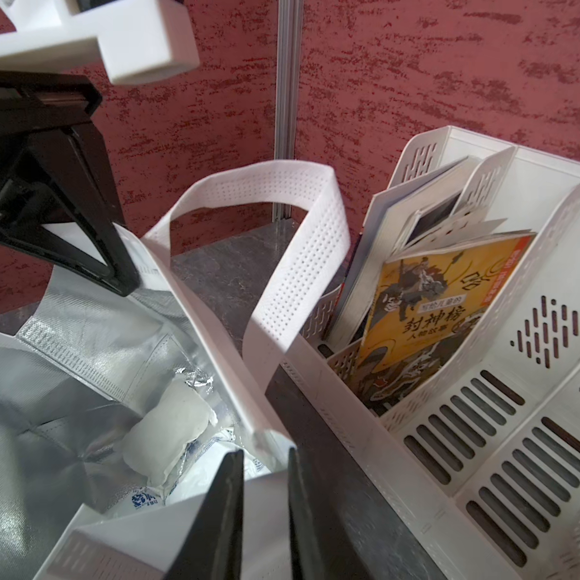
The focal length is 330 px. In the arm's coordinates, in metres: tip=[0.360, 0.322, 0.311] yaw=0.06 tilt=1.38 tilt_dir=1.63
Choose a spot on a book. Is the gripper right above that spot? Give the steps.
Book: pixel (440, 281)
Where the gripper would land: (264, 469)
Gap right in the image ≈ 0.165 m
Gap up in the image ≈ 0.201 m
Image right, in the arm's axes = (cos(yaw), sin(yaw)) = (cos(0.06), sin(0.06)) = (0.998, 0.060)
Image up, in the arm's axes = (-sin(yaw), cos(yaw)) = (-0.060, 0.998)
Move = gap right × image right + gap up × image up = 0.165 × (0.998, 0.060) + 0.201 × (-0.060, 0.998) = (0.153, 0.210) m
Goal = tip + move = (0.360, 0.322) + (0.153, 0.210) = (0.513, 0.532) m
Distance to move = √(0.153² + 0.210²) = 0.260 m
Lined up (within 0.02 m)? 0.260 ≥ 0.02, so no
